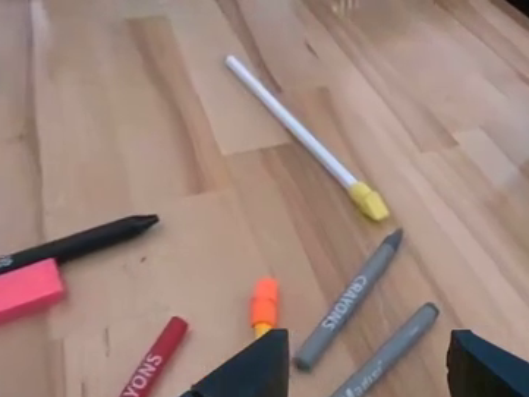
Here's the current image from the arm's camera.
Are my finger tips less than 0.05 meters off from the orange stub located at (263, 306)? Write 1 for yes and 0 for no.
0

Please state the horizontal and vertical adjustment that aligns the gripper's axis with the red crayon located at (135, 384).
left 0.083 meters, then down 0.048 meters

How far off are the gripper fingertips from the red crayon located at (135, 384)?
0.111 meters

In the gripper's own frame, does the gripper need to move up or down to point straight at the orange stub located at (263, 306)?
down

